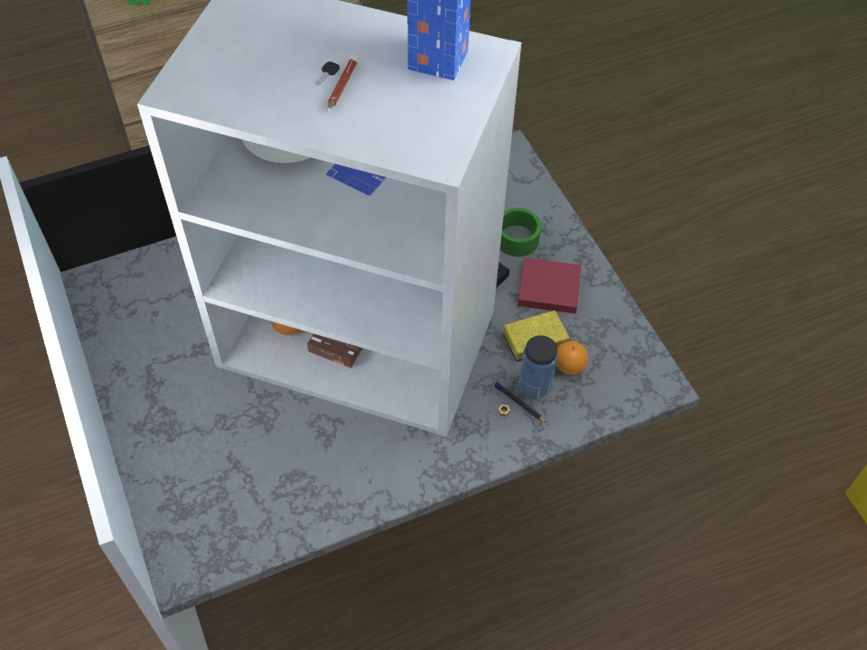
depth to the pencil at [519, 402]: 1.97 m
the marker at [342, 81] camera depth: 1.46 m
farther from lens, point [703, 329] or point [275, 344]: point [703, 329]
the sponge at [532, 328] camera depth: 2.04 m
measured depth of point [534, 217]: 2.18 m
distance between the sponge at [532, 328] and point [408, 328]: 0.35 m
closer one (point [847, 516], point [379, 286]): point [379, 286]
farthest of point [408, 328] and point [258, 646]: point [258, 646]
